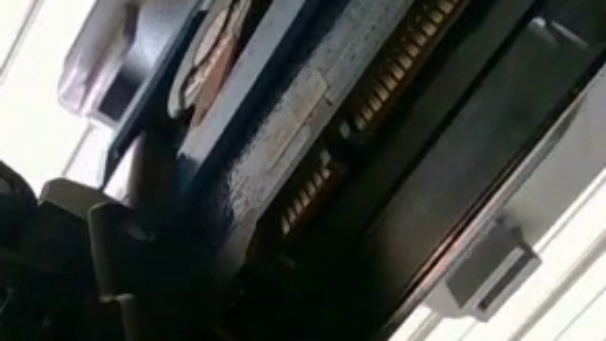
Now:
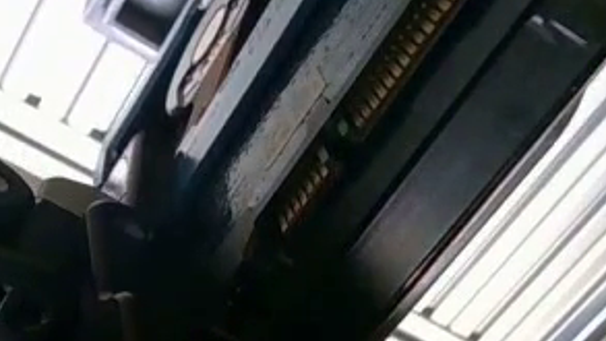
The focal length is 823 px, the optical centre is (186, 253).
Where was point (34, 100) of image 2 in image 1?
out of view
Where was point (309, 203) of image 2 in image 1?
moved
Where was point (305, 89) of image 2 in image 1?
moved
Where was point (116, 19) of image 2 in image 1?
[102, 100]
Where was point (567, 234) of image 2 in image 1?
out of view
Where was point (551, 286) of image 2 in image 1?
out of view
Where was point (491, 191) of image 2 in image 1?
on the gripper
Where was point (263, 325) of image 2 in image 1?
moved
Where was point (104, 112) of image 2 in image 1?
hidden
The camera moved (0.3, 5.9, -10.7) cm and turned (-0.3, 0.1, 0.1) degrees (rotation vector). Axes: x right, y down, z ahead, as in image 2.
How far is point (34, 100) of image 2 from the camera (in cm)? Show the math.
Same point in image 1: out of view, so can't triangulate
Depth by eye ~ 44.9 cm
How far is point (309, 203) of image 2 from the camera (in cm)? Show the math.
Same point in image 1: it moved, so can't triangulate
Depth by eye ~ 11.3 cm
